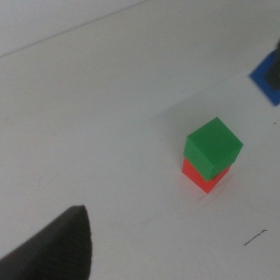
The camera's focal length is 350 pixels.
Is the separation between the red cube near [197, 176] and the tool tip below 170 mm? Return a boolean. False
